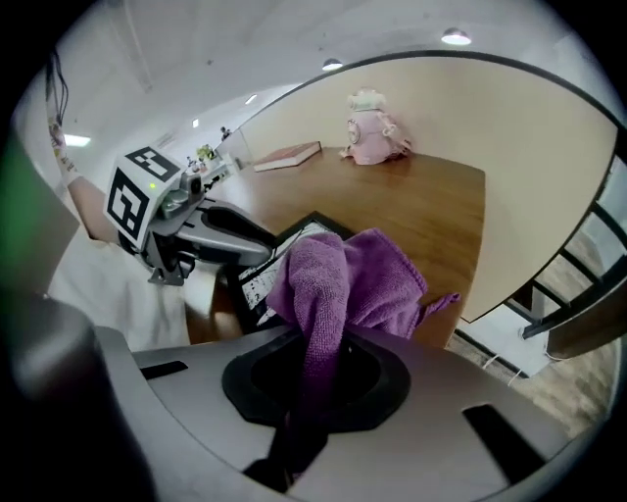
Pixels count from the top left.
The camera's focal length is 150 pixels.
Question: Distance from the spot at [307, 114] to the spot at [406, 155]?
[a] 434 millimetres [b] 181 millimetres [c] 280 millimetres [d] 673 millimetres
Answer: a

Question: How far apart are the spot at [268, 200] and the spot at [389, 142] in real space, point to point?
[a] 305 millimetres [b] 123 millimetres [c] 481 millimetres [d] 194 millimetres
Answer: a

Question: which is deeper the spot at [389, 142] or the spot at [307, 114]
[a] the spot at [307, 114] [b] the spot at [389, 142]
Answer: a

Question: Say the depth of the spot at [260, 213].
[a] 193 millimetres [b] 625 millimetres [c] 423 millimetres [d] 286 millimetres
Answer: d

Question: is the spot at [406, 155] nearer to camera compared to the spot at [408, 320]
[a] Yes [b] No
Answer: b

